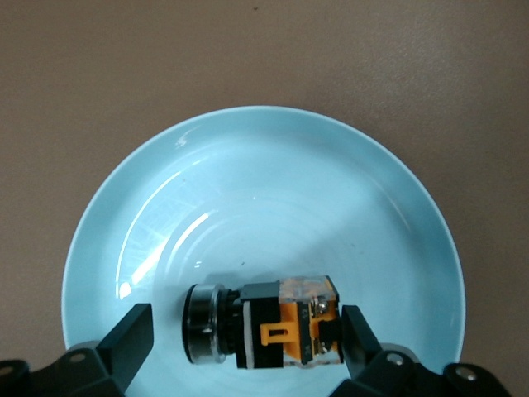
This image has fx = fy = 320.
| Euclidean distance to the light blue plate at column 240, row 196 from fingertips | 2.6 in |
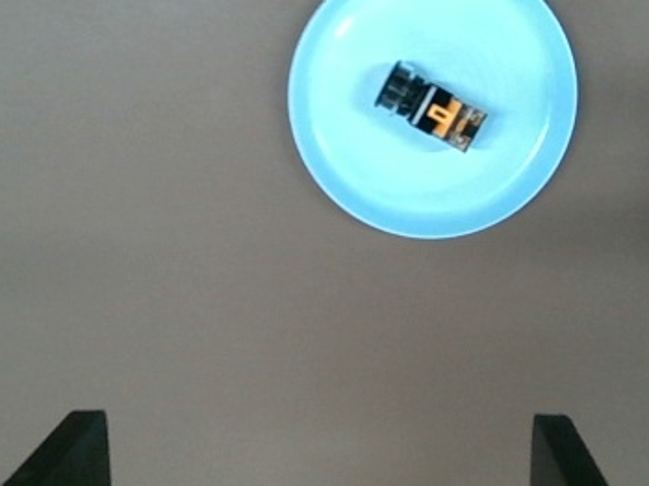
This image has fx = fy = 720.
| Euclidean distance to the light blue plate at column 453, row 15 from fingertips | 13.9 in |
